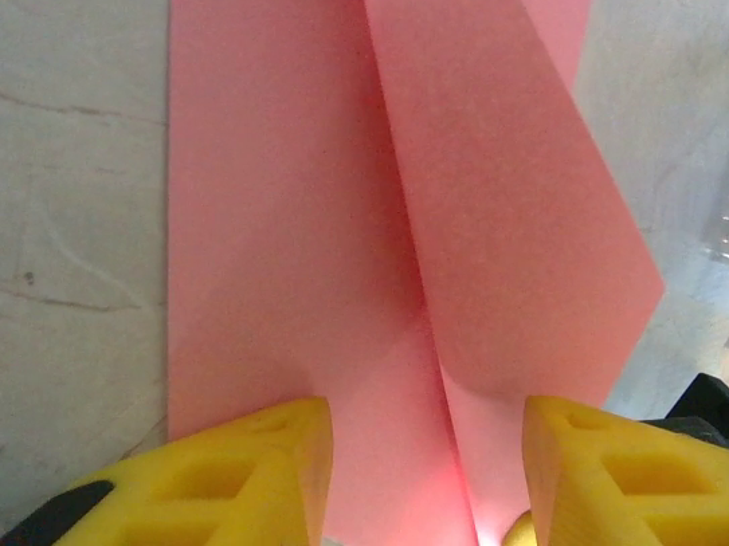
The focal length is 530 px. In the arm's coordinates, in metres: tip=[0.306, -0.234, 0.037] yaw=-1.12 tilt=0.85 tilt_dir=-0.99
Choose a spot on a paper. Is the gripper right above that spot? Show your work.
Paper: pixel (514, 287)
Spot straight below the gripper: (364, 387)
Gap right in the image ≈ 0.024 m
Gap up in the image ≈ 0.018 m
Image right, in the arm's axes = (cos(yaw), sin(yaw)) = (cos(-1.12), sin(-1.12)) = (0.436, -0.900)
Image up, in the arm's axes = (-sin(yaw), cos(yaw)) = (0.900, 0.436)
Move = gap right × image right + gap up × image up = 0.024 × (0.436, -0.900) + 0.018 × (0.900, 0.436) = (0.027, -0.014) m
Goal = tip + move = (0.306, -0.234) + (0.027, -0.014) = (0.333, -0.248) m
Length of the move = √(0.027² + (-0.014)²) = 0.030 m
Lined up (within 0.02 m)? 0.030 ≥ 0.02, so no
